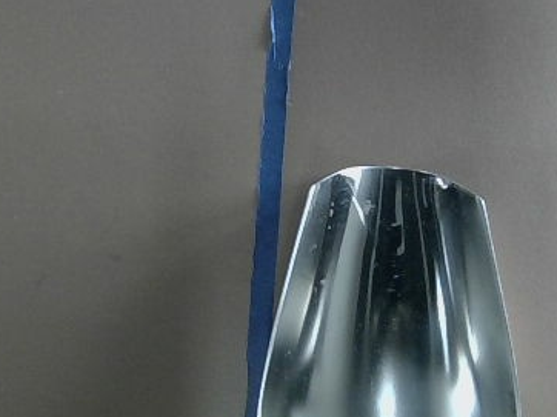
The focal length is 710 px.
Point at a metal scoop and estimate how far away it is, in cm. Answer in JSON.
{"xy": [388, 371], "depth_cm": 27.9}
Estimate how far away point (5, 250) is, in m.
0.30
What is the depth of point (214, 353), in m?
0.30
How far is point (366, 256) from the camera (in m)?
0.29
